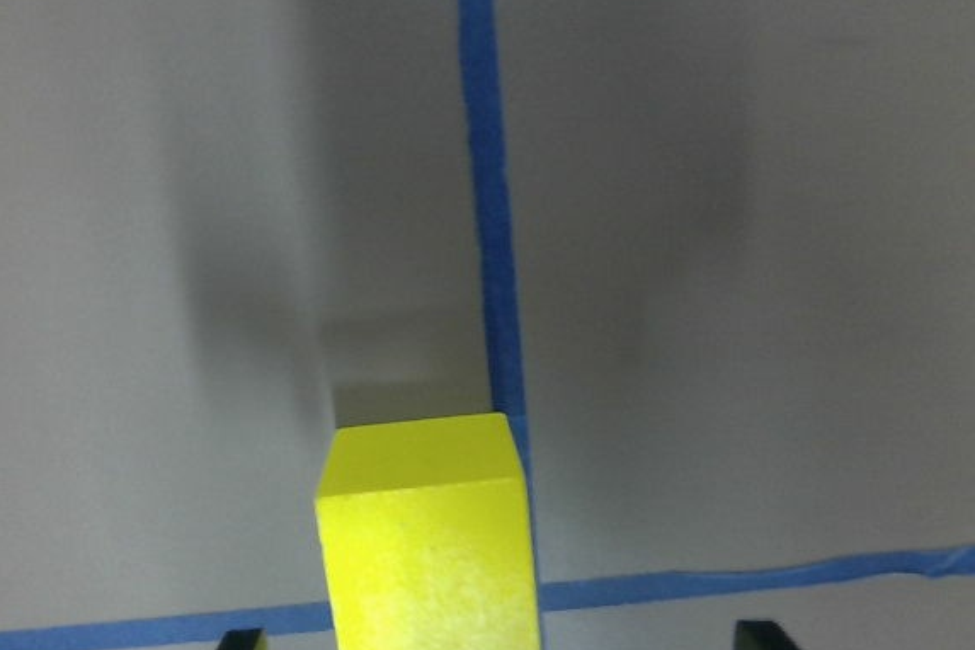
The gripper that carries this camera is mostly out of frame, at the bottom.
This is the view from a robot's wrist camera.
forward reach from the fingertips to the block: 0.026 m
Up/down (gripper camera) from the gripper's centerline to the block: up
sideways alignment to the block: left 0.016 m
